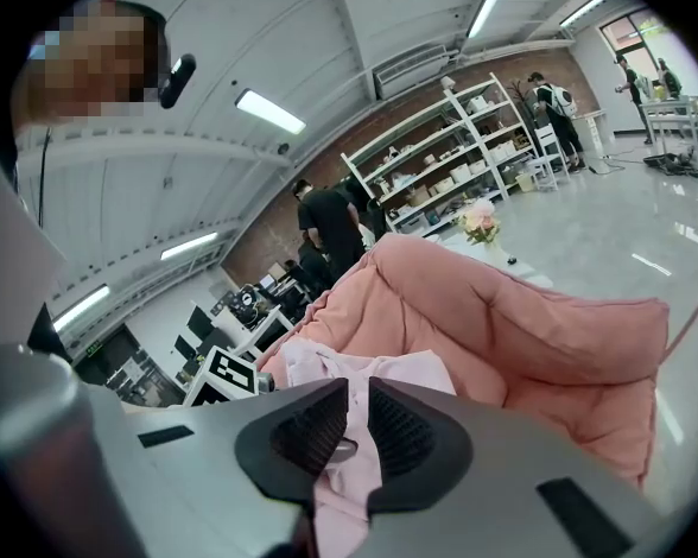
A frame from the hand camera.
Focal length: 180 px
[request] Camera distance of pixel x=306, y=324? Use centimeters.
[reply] Estimated at 39.8 centimeters.
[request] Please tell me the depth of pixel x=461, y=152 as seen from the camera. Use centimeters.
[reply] Close to 235.8 centimeters.
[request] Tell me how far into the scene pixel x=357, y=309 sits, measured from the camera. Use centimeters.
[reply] Maybe 38.6 centimeters.
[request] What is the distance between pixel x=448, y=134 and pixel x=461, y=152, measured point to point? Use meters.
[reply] ~0.635 meters
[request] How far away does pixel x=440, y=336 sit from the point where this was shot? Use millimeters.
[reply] Around 386 millimeters.
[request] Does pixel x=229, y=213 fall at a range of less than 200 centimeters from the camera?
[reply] no
